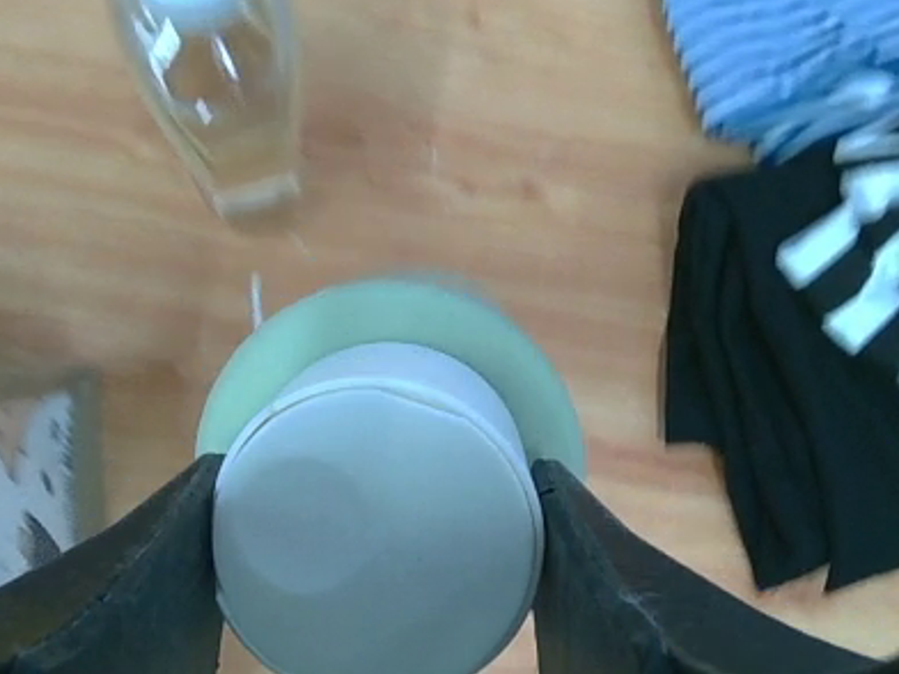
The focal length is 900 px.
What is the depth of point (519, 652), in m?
0.41
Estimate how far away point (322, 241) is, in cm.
40.0
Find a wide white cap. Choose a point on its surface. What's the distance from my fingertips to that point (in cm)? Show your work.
Where the fingertips would meet: at (381, 483), depth ≈ 14.9 cm
Wide white cap: at (377, 521), depth ≈ 12.1 cm
Forward = object depth − fingertip depth = 12.1 − 14.9 = -2.8 cm
Right of the fingertips ≈ 0.1 cm
Down from the fingertips ≈ 0.2 cm
Straight-line distance = √(forward² + right² + down²) = √((-2.8)² + 0.1² + 0.2²) = 2.8 cm
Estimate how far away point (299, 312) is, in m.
0.15
